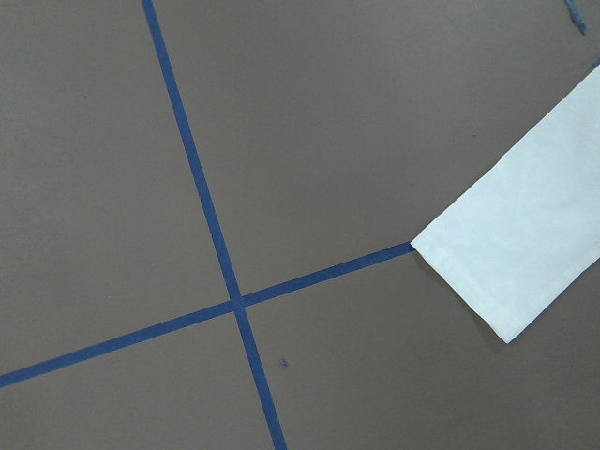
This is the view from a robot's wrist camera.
> What distance separates the spot at pixel (349, 49) from the camera, in cm? Return JSON.
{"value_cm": 42.4}
> Looking at this photo, what's the depth of the spot at pixel (507, 373), in cm? Return JSON.
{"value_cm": 37.7}
> distance camera the spot at pixel (468, 397)
I need it in cm. Return JSON.
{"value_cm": 37.4}
> Give me the range from the camera to the spot at pixel (24, 260). I need it in cm. Return JSON.
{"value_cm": 39.0}
> How far off is the spot at pixel (548, 341) from the spot at pixel (349, 49), in cm? Return JSON.
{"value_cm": 32.5}
